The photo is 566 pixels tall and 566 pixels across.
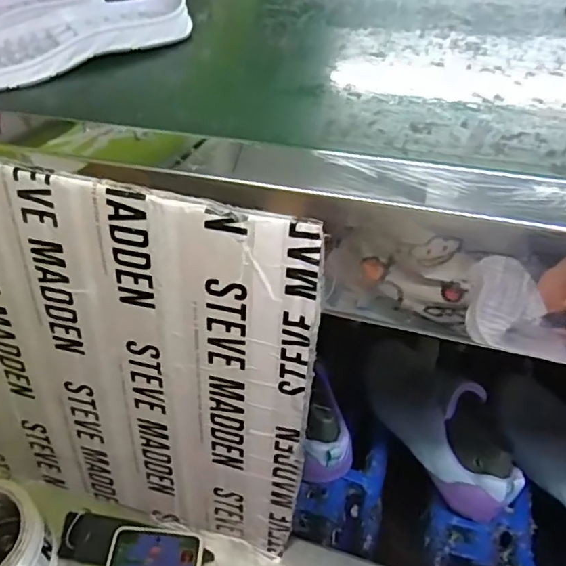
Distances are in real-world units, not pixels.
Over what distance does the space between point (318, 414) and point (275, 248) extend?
0.271 meters

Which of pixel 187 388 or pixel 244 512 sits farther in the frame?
pixel 244 512

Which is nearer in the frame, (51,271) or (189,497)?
(51,271)

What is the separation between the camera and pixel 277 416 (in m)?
0.367

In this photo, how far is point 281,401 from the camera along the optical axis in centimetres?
35.7

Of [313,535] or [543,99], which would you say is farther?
[313,535]

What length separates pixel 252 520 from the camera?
0.449 metres

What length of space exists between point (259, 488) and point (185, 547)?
0.100 meters

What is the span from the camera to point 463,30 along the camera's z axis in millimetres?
458

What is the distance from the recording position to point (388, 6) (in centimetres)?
51.2

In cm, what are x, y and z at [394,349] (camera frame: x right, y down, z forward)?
(12.4, 7.6, 61.7)

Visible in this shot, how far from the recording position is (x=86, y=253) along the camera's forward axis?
33.0cm

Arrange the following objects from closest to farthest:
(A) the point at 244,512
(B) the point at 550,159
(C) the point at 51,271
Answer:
(B) the point at 550,159 → (C) the point at 51,271 → (A) the point at 244,512

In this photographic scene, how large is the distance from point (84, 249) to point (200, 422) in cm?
15.4

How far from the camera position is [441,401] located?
54.2cm

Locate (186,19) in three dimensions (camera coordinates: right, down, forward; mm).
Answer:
(-84, -225, 454)

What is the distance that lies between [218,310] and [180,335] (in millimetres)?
37

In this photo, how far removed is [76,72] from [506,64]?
324 millimetres

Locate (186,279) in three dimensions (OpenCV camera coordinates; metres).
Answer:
(-0.059, -0.002, 0.319)

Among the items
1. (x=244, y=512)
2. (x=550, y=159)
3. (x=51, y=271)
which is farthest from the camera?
(x=244, y=512)

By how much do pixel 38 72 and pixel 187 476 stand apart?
1.129 ft

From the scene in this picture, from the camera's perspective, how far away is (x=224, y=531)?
471mm

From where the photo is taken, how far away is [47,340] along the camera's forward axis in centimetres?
38.5
